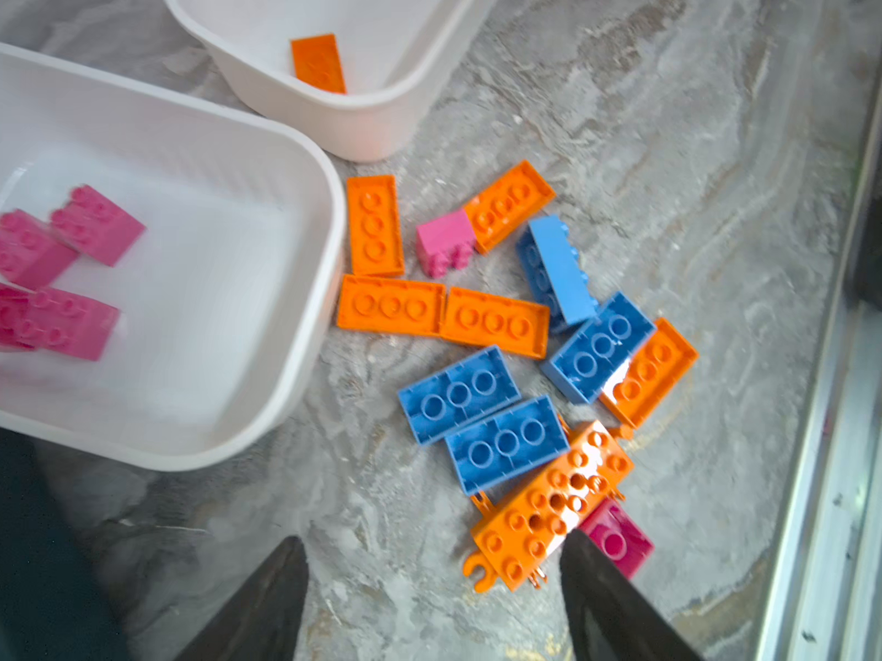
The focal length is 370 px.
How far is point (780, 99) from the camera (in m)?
0.295
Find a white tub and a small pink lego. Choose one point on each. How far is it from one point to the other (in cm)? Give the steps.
White tub: pixel (30, 125), depth ≈ 22.5 cm
Small pink lego: pixel (92, 223), depth ≈ 21.8 cm
Offset in the image plane ≈ 7.3 cm
Depth offset = 22.5 − 21.8 = 0.7 cm
Distance = √(offset in the image plane² + depth offset²) = √(7.3² + 0.7²) = 7.3 cm
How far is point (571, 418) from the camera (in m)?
0.236
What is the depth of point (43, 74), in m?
0.193
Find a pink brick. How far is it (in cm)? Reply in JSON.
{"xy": [30, 258], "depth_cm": 21.3}
